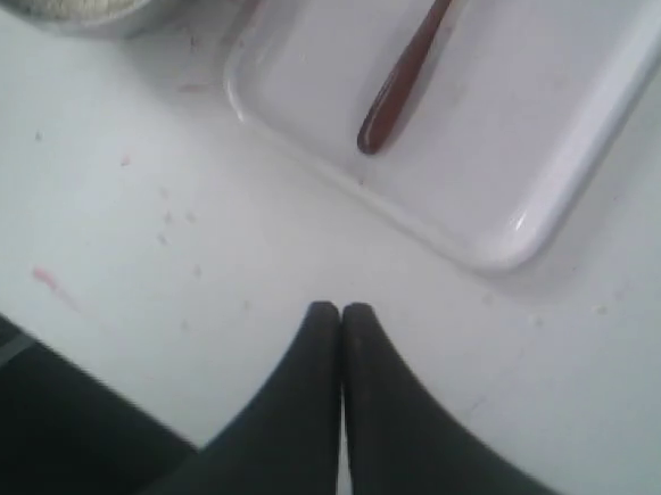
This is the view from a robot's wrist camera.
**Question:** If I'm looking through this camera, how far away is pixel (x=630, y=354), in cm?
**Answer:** The camera is 30 cm from pixel (x=630, y=354).

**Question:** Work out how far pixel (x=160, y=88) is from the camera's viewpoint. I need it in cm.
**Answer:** 33 cm.

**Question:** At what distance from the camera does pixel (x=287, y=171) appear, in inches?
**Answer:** Depth: 13 in.

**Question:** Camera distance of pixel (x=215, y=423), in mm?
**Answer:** Somewhere near 310 mm.

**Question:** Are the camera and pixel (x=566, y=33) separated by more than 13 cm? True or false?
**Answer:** True.

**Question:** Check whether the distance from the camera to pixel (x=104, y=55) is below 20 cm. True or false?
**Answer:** False.

